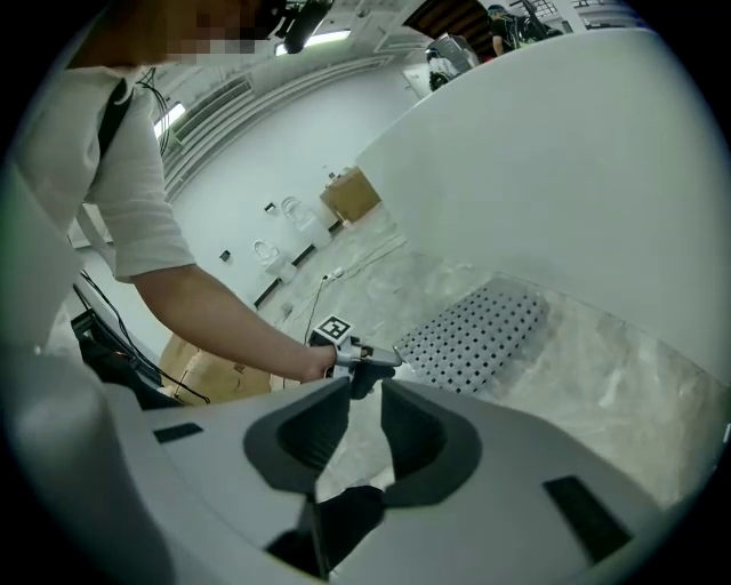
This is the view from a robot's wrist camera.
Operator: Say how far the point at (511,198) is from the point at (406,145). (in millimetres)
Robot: Best guess: 329 millimetres.
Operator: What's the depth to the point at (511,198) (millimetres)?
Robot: It's 303 millimetres away.
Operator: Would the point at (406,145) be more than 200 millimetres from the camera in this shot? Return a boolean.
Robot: true
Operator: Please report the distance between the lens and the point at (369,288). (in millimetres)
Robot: It's 965 millimetres away.
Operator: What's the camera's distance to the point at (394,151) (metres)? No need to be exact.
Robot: It's 0.46 metres away.
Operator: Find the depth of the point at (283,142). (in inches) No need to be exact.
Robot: The camera is 88 inches from the point at (283,142).
